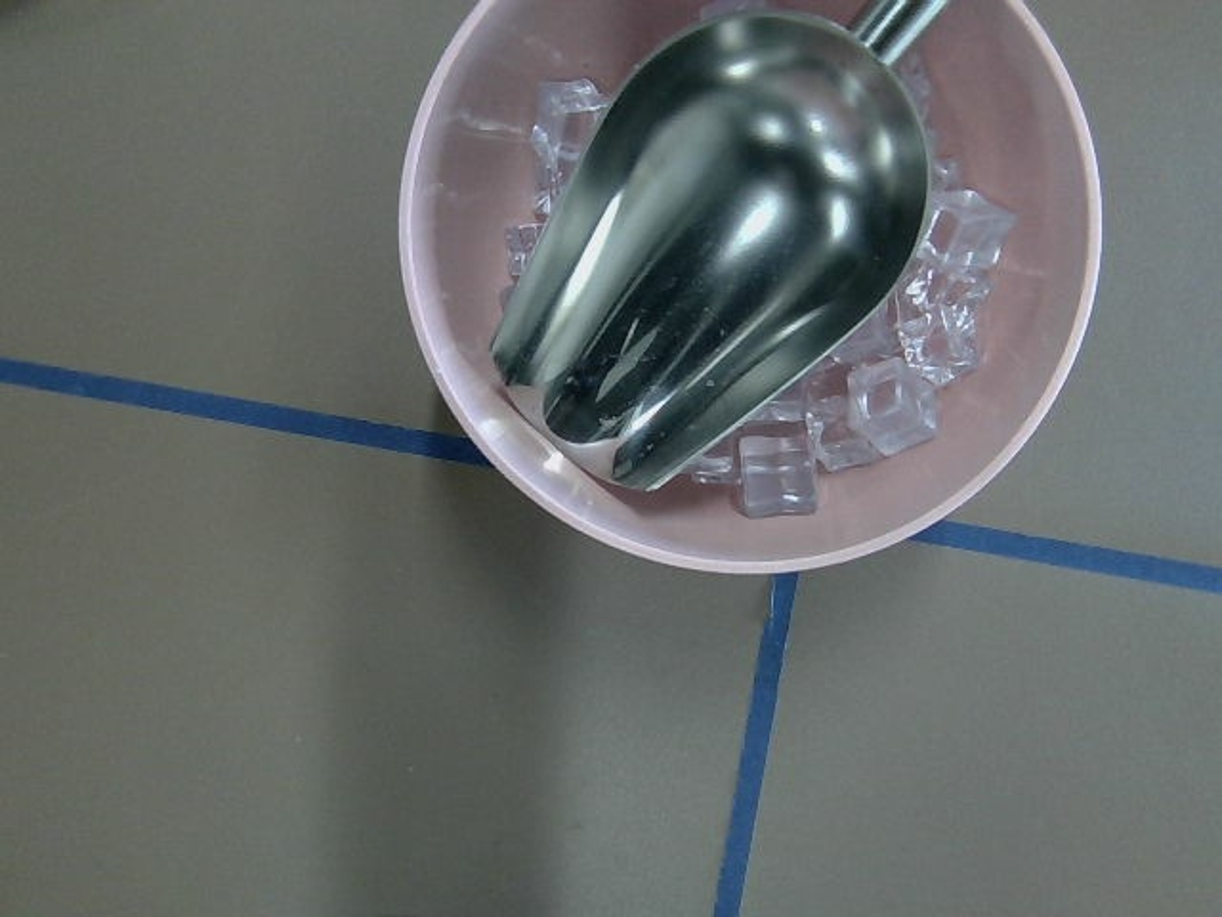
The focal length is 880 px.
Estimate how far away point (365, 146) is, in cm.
35.2
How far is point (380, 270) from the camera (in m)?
0.35
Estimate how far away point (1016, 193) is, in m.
0.28
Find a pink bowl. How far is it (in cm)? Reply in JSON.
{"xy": [478, 153], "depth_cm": 28.5}
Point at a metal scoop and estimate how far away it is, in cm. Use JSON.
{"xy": [724, 230], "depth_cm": 26.3}
